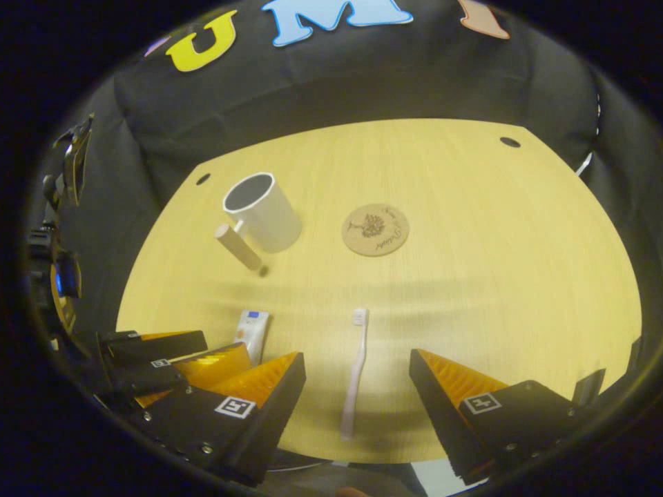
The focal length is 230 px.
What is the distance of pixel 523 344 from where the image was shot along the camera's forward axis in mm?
146

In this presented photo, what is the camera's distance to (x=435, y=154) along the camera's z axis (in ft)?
1.152

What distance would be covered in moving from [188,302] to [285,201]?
24.8 cm

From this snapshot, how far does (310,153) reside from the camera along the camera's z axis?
17.96 inches

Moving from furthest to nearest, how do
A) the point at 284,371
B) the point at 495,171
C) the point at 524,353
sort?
the point at 495,171 → the point at 524,353 → the point at 284,371

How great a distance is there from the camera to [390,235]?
0.268 m

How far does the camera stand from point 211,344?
9.72 inches

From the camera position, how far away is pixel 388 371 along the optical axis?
0.595 ft

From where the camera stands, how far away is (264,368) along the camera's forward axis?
114 millimetres

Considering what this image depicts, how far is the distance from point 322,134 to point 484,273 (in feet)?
1.708

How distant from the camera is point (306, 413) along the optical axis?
0.171m

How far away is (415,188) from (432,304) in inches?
8.01

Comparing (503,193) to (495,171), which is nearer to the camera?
(503,193)

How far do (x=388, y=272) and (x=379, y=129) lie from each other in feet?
1.390

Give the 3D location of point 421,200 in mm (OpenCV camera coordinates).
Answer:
(129, -80, 294)

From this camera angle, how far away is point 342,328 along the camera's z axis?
0.723ft

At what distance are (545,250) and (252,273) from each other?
16.24 inches

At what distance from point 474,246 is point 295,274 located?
8.97 inches

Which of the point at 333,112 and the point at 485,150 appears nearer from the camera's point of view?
the point at 485,150

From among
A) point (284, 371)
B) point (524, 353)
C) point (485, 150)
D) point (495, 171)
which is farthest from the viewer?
point (485, 150)

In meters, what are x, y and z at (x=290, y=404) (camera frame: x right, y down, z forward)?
(-0.028, 0.102, 0.097)

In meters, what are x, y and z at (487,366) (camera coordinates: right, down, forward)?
(0.152, 0.136, 0.150)

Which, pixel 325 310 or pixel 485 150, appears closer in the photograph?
pixel 325 310
